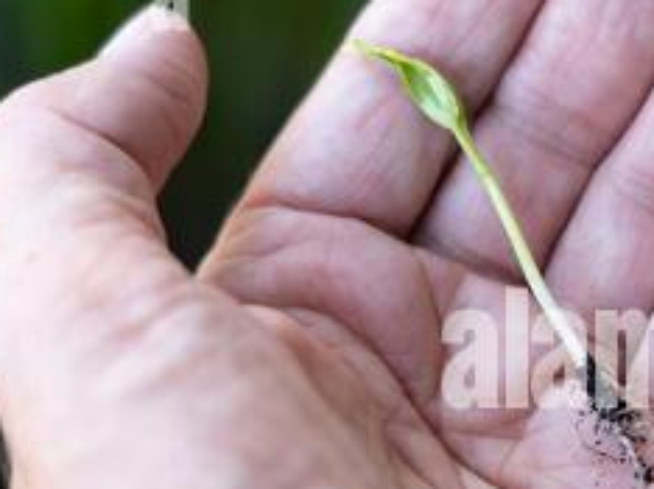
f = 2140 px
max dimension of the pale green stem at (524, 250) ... 0.035 m
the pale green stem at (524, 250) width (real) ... 0.002 m
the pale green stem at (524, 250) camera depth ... 0.280 m
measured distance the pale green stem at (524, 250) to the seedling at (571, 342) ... 0.014 m
